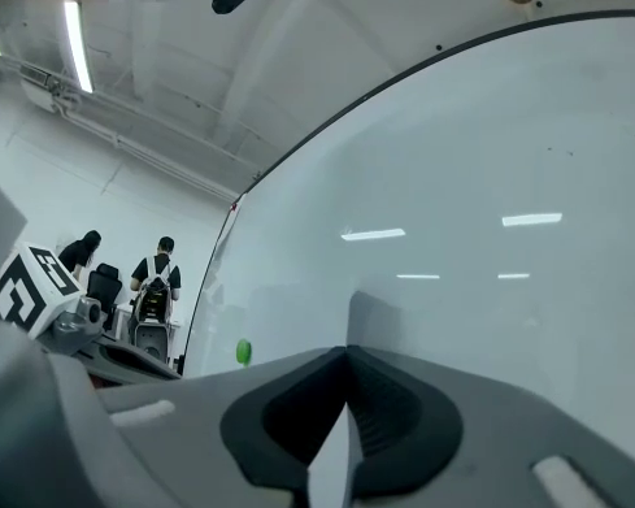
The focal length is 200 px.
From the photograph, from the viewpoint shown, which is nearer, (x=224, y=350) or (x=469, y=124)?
(x=469, y=124)

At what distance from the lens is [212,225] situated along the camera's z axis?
3292mm

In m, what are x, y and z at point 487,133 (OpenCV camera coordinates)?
(0.104, -0.077, 0.083)

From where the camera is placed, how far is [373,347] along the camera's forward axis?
11.4 cm

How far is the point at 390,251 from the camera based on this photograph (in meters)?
0.116

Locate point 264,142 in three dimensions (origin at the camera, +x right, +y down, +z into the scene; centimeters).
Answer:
(-92.7, -183.9, 299.2)

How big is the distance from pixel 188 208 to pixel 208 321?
3.536 metres

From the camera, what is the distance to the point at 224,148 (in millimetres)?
2995

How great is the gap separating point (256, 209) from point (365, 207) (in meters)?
0.306

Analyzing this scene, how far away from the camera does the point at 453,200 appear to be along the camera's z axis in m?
0.092

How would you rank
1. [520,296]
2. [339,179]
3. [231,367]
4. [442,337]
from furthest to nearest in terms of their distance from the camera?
[231,367] > [339,179] > [442,337] > [520,296]

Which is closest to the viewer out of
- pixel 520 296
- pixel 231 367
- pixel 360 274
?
pixel 520 296

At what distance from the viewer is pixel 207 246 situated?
3.188 metres

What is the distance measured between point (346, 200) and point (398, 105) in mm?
120

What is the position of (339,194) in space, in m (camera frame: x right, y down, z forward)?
(0.020, -0.057, 0.182)

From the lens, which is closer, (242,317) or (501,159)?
(501,159)

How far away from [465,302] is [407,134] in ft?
0.464

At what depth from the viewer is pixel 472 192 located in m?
0.084

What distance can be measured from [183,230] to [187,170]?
97.9 cm

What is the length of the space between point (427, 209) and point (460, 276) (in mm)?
46

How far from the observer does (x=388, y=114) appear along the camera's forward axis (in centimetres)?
16.8

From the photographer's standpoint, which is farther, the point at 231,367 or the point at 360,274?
the point at 231,367

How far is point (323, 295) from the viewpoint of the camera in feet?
0.501
